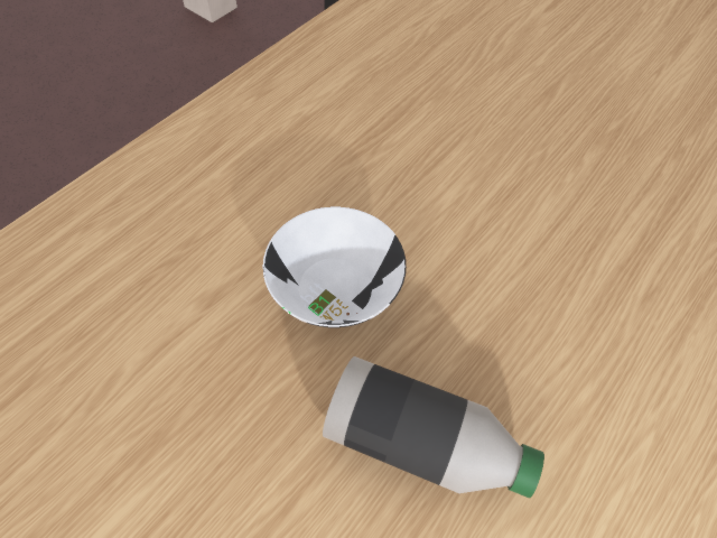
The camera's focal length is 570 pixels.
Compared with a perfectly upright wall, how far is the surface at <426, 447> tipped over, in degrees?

About 52°.

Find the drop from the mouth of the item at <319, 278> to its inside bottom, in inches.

About 1.5in.

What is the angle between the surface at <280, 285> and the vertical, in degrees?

About 33°.

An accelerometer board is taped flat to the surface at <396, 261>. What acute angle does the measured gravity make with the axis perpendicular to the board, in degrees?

About 62°.

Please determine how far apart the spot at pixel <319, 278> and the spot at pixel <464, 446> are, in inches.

About 7.3in.

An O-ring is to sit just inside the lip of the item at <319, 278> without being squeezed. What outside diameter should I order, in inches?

About 4.2in.

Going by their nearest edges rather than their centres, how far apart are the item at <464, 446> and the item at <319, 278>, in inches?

About 0.9in.

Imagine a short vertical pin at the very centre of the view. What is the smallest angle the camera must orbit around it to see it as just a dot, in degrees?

About 33°.

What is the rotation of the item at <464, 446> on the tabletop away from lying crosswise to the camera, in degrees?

About 22°.

